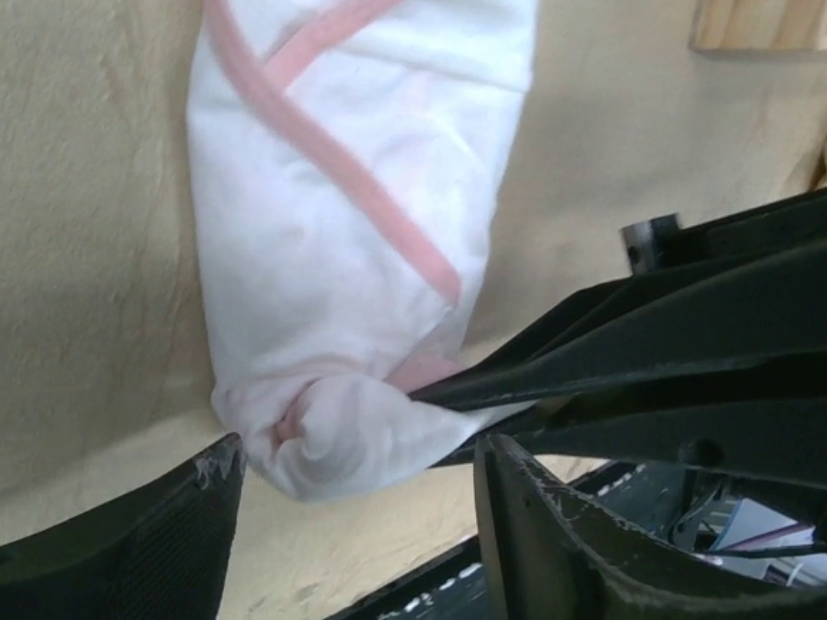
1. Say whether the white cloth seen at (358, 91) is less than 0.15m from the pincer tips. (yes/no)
Yes
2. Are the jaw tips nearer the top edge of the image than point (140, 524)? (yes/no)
Yes
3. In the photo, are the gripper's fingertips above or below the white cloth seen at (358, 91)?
Below
